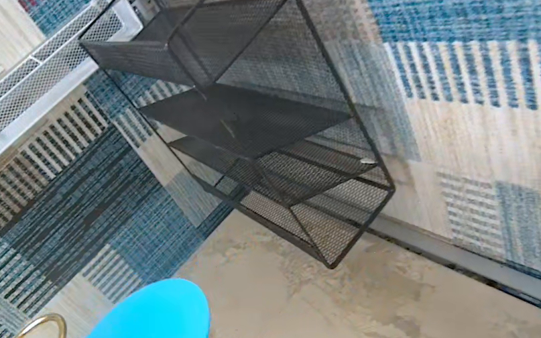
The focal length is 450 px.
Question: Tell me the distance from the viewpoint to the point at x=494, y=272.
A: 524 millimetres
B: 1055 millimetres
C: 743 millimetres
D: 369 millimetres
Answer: A

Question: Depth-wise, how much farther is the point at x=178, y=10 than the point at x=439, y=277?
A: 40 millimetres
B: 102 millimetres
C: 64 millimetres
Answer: B

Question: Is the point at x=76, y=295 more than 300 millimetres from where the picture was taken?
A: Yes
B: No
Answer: A

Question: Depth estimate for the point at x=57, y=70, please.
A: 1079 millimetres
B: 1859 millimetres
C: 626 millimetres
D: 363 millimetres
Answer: C

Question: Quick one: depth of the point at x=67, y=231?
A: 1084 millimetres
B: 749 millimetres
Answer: B

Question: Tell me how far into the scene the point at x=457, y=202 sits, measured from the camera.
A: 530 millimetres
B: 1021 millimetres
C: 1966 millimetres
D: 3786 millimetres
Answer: A

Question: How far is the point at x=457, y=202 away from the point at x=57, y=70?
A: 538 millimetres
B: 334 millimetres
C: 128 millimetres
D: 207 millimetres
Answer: A

